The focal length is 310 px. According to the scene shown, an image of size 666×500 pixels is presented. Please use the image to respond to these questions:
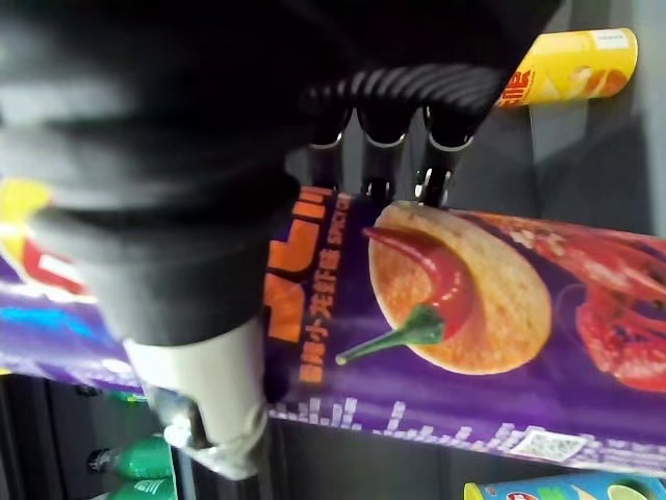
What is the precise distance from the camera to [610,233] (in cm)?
10.7

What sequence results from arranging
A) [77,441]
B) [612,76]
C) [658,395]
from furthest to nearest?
[77,441], [612,76], [658,395]

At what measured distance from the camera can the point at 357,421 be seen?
0.295 feet

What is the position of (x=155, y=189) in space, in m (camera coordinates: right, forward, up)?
(-0.024, 0.045, 0.010)

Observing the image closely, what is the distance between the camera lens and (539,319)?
0.090m

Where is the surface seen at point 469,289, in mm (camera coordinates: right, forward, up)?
(42, 92, -8)

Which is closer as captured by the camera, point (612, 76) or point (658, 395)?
point (658, 395)

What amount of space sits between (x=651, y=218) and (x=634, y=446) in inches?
13.19

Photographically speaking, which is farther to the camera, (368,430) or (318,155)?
(318,155)

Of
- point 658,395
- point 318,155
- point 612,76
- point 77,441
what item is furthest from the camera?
point 77,441

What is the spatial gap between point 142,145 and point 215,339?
0.037 metres

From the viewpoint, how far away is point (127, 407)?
1.524ft

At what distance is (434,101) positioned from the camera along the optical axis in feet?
0.238

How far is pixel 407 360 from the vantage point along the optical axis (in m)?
0.086

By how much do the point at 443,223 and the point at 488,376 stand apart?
0.047 m

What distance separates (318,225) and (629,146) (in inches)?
15.57

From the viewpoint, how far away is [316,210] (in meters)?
0.102

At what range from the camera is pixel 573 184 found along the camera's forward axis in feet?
1.317

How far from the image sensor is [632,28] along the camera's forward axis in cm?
29.1

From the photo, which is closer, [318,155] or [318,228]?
[318,228]

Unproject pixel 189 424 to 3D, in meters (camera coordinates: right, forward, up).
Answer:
(-0.030, 0.069, -0.036)

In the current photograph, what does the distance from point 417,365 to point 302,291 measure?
0.038 m

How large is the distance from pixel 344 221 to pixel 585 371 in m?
0.079
